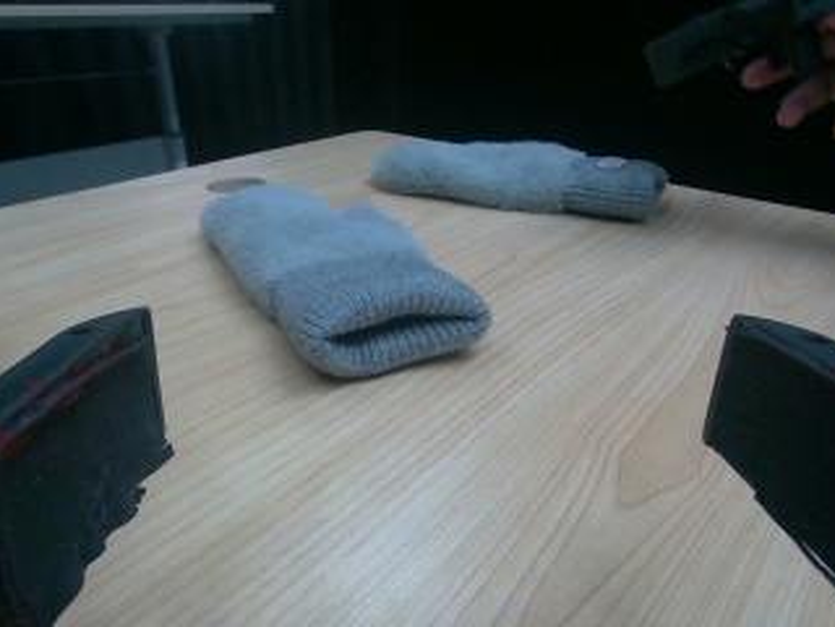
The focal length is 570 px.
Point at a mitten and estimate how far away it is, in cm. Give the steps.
Pixel: (536, 176)
Edges: (378, 160), (661, 191)
Size in the image = √((661 − 378)² + (191 − 160)²) = 285 px
Actual size ≈ 21.1 cm
Depth = focal length × actual size ÷ size in the image = 570 × 21.1 ÷ 285 = 42.2 cm
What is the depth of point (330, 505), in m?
0.17
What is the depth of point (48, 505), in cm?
6.2
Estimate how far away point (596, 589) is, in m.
0.15
